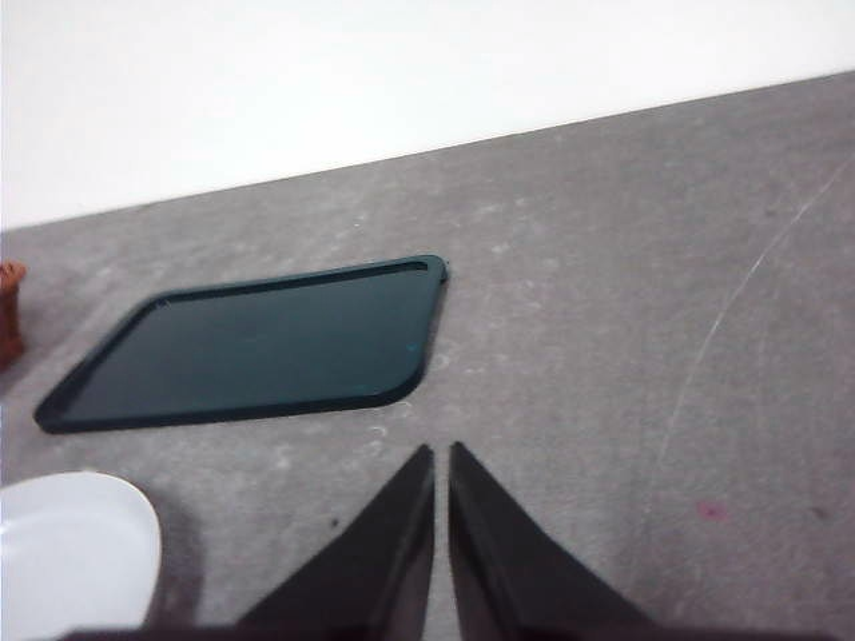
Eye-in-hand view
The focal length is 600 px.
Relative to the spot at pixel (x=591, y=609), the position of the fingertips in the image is higher.
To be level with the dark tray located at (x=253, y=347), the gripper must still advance 276 millimeters.
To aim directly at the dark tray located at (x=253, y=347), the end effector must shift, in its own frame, down.
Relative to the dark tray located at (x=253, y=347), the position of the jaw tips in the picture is lower.
